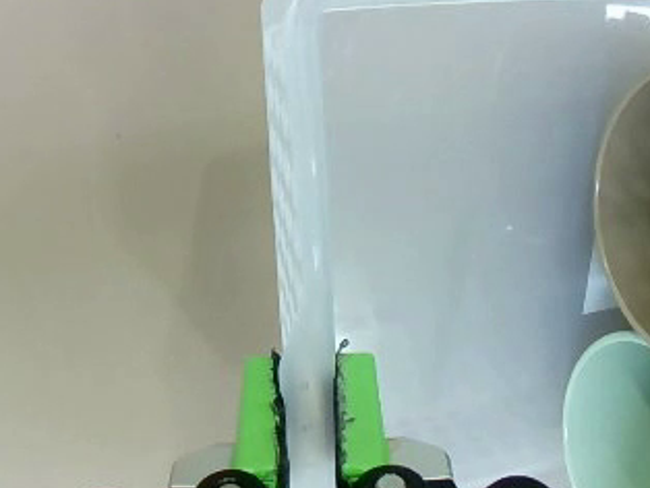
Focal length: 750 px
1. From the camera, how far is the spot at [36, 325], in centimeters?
The camera is separated from the spot at [36, 325] by 28 centimeters.
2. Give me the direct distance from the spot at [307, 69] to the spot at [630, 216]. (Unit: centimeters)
The straight-line distance between the spot at [307, 69] and the spot at [630, 216] is 12 centimeters.
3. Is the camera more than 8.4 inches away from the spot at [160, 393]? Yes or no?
Yes.
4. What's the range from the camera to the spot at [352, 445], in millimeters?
The spot at [352, 445] lies at roughly 129 millimeters from the camera.
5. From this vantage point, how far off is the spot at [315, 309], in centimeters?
The spot at [315, 309] sits 16 centimeters from the camera.
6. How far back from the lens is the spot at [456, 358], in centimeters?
The range from the camera to the spot at [456, 358] is 26 centimeters.
